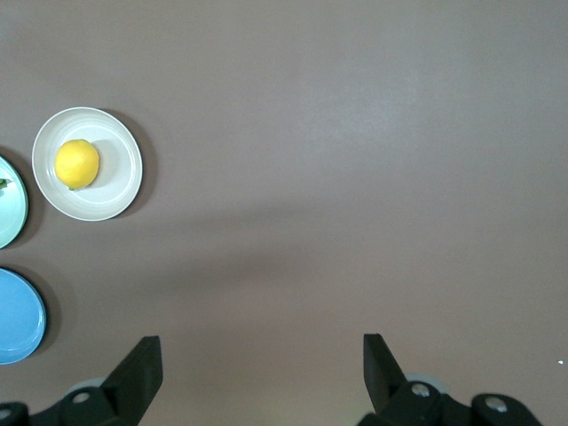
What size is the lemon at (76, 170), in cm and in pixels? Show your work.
Real size ≈ 8.1 cm
Opposite edges: (76, 139), (76, 188)
Size in the image = 188 - 139 = 49 px
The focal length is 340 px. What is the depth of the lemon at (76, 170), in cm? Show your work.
Distance = focal length × real size / size in the image = 340 × 8.1 / 49 = 56.2 cm
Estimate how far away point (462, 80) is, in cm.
56.2
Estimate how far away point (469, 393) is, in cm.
64.6
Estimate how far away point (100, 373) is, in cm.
68.2
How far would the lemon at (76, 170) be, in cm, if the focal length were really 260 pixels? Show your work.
Distance = focal length × real size / size in the image = 260 × 8.1 / 49 = 43.0 cm
